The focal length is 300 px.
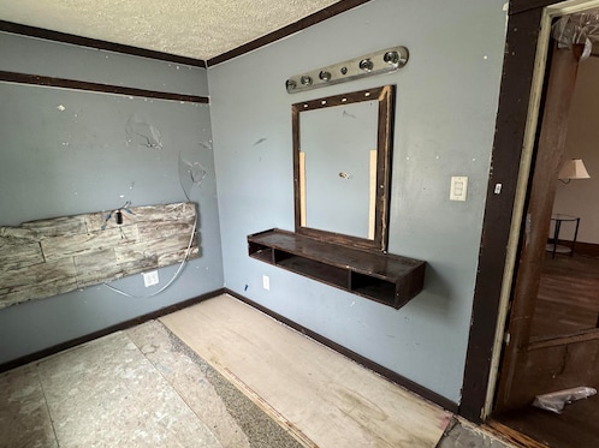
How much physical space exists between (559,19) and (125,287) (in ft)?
10.0

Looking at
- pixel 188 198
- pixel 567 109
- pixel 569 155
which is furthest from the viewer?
pixel 569 155

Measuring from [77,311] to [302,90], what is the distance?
2.31 m

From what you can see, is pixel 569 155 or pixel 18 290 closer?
pixel 18 290

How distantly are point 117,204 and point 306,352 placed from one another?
1.83 meters

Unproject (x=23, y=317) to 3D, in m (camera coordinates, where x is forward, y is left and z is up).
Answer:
(2.00, 1.91, -0.65)

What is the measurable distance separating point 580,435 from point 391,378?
0.91 m

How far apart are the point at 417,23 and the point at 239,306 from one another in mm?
2497

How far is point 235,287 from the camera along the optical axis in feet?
9.85

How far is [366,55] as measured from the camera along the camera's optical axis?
1.68 metres

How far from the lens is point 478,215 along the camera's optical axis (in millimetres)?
1444

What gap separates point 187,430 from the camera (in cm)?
154

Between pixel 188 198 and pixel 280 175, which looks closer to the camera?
pixel 280 175

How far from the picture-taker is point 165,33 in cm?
202

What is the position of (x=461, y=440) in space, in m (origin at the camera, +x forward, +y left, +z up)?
(1.50, -0.79, -1.07)

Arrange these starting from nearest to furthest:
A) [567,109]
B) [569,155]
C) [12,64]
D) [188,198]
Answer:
[567,109], [12,64], [188,198], [569,155]

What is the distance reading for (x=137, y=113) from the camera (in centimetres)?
233

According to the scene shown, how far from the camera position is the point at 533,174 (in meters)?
1.36

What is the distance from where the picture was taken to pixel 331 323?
2180 mm

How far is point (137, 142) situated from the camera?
2352mm

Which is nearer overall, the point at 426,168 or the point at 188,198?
the point at 426,168

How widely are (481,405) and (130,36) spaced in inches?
121

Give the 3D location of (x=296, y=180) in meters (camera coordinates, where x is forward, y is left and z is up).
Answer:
(2.18, 0.03, 0.31)
